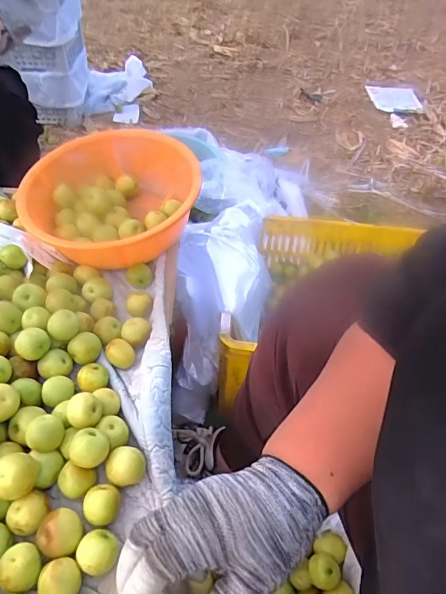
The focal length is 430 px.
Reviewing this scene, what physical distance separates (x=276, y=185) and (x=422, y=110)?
156.5 cm

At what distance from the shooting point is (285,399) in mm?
494

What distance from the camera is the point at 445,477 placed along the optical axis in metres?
0.197

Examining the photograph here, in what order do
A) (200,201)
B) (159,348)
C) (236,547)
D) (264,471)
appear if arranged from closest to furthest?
1. (236,547)
2. (264,471)
3. (159,348)
4. (200,201)

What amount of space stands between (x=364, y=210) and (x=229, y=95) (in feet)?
4.552

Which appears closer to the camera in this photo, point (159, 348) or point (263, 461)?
point (263, 461)

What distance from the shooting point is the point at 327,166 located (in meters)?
1.731

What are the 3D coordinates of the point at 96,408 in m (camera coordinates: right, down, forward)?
(-0.129, 0.114, 0.433)

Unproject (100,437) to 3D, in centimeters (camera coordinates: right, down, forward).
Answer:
(-11.9, 13.6, 41.2)

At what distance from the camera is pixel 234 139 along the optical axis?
2.033 metres

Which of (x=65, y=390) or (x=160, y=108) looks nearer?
(x=65, y=390)

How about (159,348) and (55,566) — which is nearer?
(55,566)

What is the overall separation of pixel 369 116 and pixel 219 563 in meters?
2.279

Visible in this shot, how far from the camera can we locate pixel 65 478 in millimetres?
410

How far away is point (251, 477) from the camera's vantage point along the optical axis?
321 millimetres

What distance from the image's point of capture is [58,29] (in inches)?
70.44

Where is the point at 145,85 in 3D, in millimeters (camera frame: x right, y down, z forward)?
(-429, -1169, 2343)

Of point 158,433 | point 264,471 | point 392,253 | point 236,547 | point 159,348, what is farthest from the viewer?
point 392,253

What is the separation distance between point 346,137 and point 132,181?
5.196 ft

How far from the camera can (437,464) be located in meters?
0.201

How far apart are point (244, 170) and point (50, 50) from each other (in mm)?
1330

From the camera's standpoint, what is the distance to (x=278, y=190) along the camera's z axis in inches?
47.14

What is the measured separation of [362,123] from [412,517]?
2.158m
